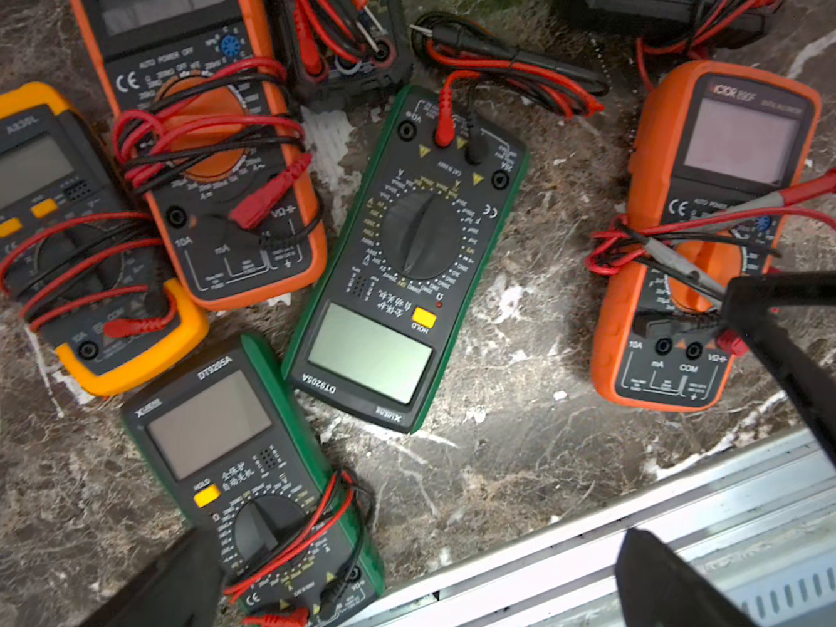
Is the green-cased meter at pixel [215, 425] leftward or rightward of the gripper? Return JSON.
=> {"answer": "left"}
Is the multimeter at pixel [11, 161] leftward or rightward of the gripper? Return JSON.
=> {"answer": "left"}
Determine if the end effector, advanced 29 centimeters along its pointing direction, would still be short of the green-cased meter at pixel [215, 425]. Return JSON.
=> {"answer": false}
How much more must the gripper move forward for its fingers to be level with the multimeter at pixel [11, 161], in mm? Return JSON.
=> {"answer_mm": 150}
